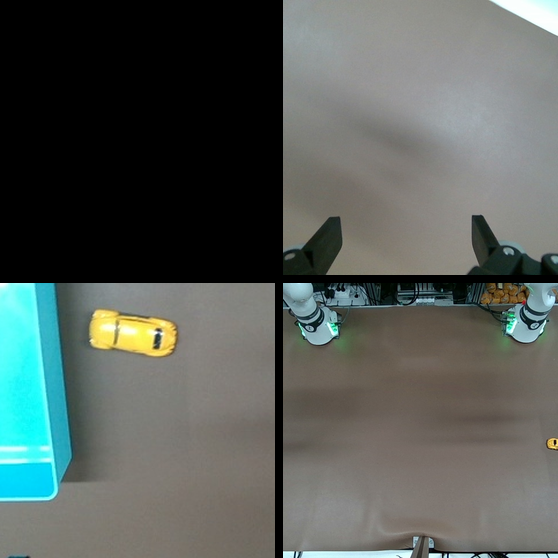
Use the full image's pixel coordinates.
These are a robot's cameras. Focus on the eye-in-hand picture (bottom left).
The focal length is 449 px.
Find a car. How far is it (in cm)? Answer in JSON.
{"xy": [133, 334], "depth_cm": 53.7}
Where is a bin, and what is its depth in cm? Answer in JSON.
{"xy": [57, 344], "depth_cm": 55.0}
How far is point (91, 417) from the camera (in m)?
0.593
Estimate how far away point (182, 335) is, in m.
0.567
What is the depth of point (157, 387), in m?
0.583
